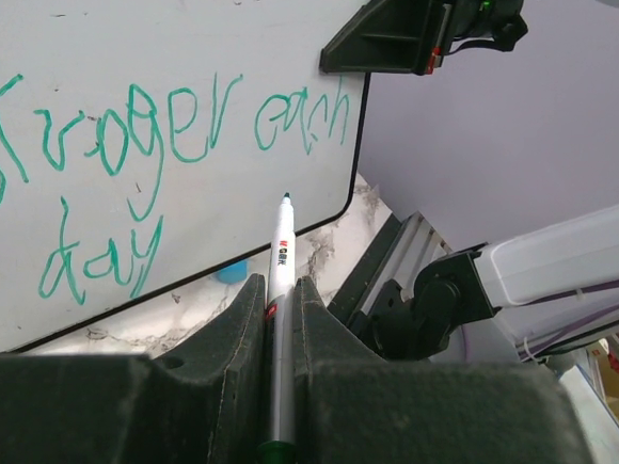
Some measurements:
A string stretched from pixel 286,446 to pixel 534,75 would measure 24.7 inches.
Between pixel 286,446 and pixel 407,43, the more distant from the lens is pixel 407,43.
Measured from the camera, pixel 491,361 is 26.2 inches away.
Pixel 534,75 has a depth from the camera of 22.3 inches.
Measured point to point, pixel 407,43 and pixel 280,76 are 4.1 inches apart.
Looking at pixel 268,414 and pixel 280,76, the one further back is pixel 280,76.
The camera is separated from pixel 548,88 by 22.2 inches.
